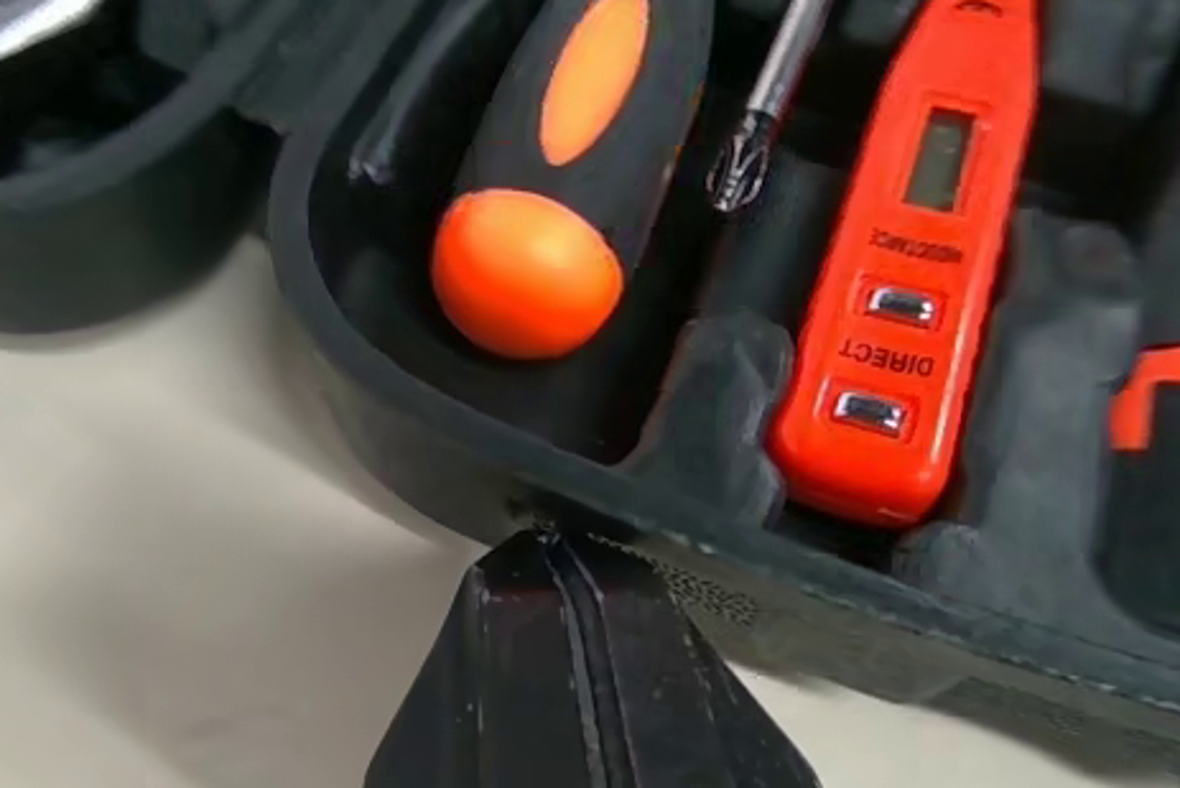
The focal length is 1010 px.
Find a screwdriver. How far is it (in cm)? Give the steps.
Location: (577, 149)
Opposite edges: (502, 80), (680, 149)
Span in pixels = √((680 − 502)² + (149 − 80)²) = 191 px
Physical span ≈ 2.2 cm
Distance from the camera = focal length × physical span / span in pixels = 1010 × 2.2 / 191 = 11.6 cm
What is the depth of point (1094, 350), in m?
0.10
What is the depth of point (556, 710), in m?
0.07
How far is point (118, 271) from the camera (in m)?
0.11
